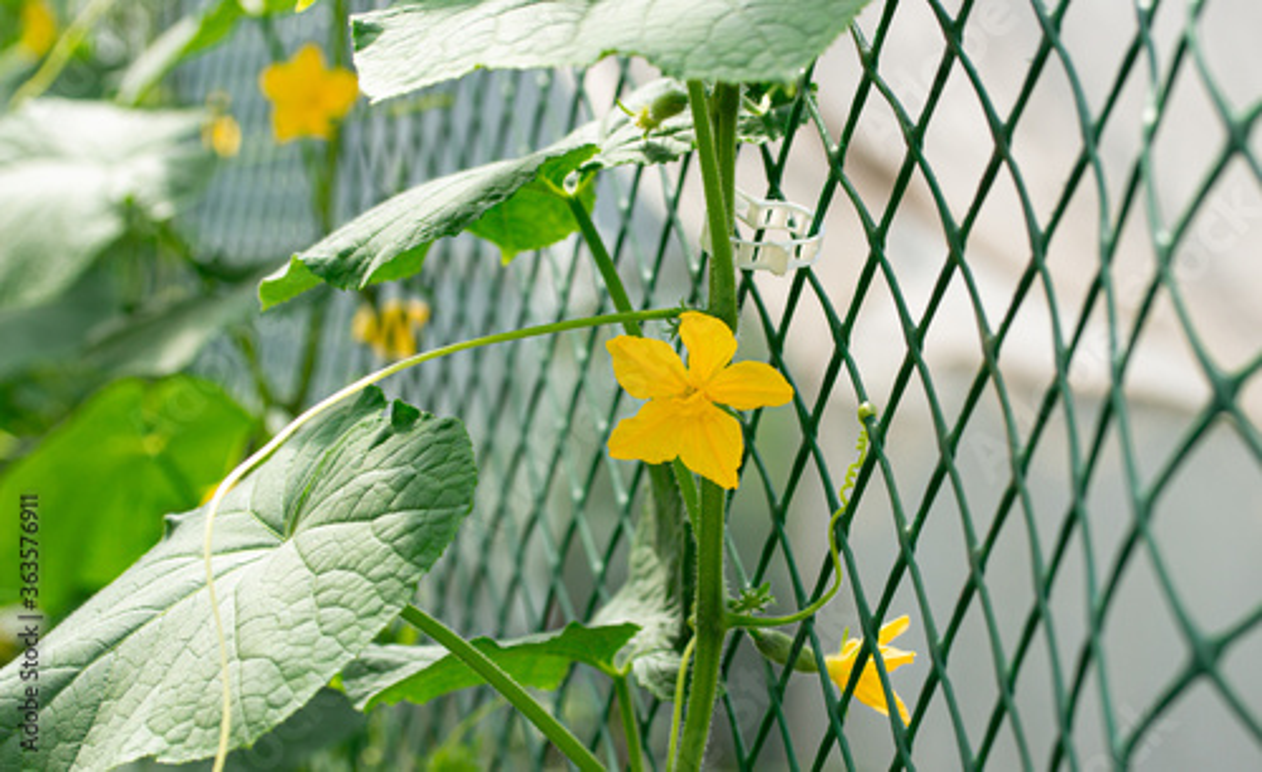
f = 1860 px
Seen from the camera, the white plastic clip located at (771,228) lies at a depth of 46.5 cm.
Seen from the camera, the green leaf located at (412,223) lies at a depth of 46.7 cm.
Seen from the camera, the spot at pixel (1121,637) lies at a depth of 69.6 cm.
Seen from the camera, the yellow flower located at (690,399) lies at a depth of 43.7 cm.
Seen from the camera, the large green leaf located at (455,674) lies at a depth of 53.4 cm.
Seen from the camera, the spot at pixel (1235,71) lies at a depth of 58.7 cm.
